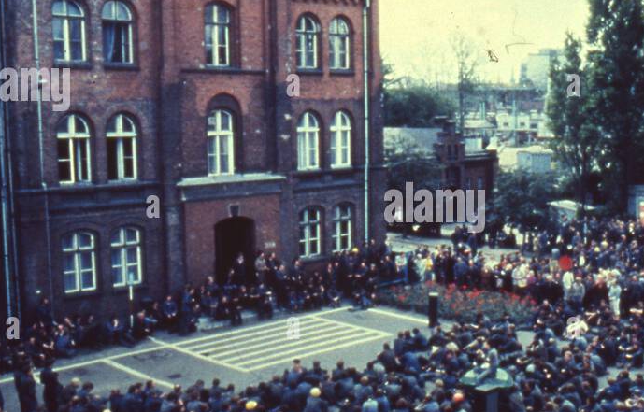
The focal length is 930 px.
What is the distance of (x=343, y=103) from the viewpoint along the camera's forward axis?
39.7 meters

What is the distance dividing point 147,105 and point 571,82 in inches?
941

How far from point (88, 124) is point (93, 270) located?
4.86 metres

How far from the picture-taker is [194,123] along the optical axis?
3483 cm

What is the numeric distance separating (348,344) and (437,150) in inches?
1142

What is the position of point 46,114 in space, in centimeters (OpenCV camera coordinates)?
(-863, -286, 3096)

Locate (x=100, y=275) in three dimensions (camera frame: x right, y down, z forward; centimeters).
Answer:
(-740, 236, 3249)

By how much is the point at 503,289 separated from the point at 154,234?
509 inches

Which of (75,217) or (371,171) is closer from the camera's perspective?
(75,217)

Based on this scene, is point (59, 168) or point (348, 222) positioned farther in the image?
point (348, 222)

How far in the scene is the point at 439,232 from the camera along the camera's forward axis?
183 ft

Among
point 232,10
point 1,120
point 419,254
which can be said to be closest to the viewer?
point 1,120

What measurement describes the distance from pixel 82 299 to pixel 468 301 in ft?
42.8

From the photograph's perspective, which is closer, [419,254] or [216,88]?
[216,88]

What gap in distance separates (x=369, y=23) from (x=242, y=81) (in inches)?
281

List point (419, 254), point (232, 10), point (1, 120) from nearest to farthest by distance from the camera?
point (1, 120) < point (232, 10) < point (419, 254)

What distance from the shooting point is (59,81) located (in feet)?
103

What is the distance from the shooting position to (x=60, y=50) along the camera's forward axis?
31.5 m

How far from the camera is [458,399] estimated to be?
19309 millimetres

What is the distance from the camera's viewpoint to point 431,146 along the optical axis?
6496 cm

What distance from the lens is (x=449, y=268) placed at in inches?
1454

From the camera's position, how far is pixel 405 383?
22.3 metres

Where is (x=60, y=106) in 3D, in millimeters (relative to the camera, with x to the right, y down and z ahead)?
(-8284, -3135, 31257)
